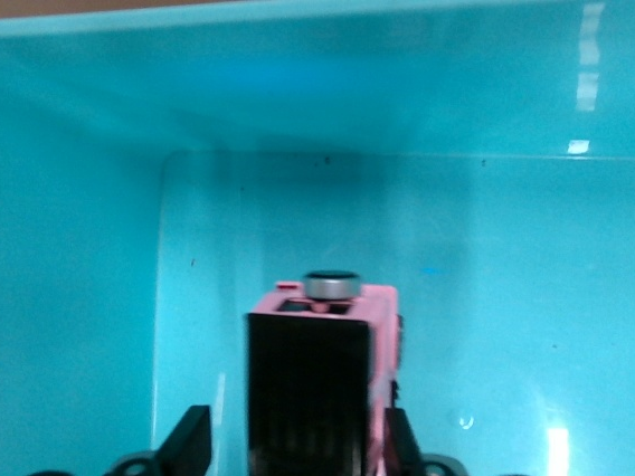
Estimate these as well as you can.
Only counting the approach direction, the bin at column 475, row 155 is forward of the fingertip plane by 2 centimeters.
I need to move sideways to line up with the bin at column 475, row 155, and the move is 7 centimeters to the right.
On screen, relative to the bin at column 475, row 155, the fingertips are lower.
